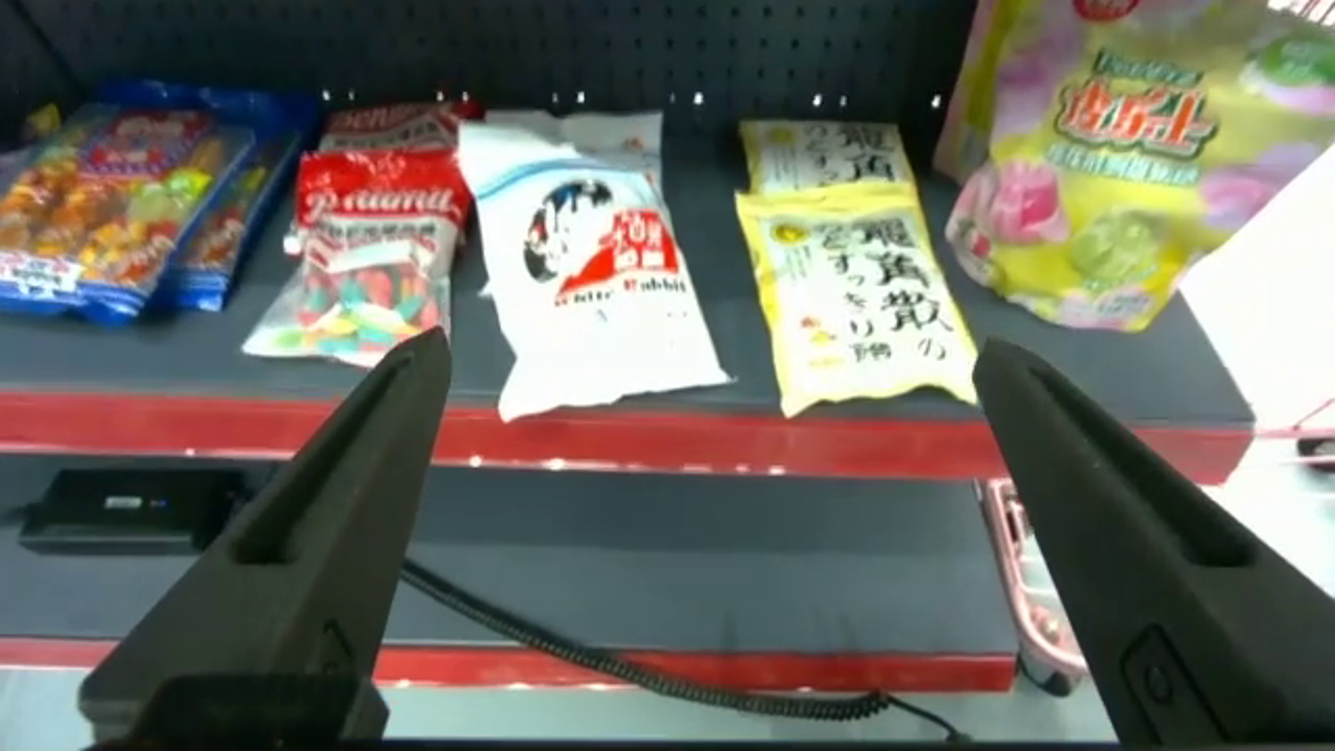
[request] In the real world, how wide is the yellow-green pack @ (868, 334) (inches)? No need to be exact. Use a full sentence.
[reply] A grasp on the yellow-green pack @ (868, 334) requires a jaw opening of about 4 in.
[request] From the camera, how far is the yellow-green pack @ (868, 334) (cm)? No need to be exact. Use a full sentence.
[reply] The range from the camera to the yellow-green pack @ (868, 334) is 36 cm.
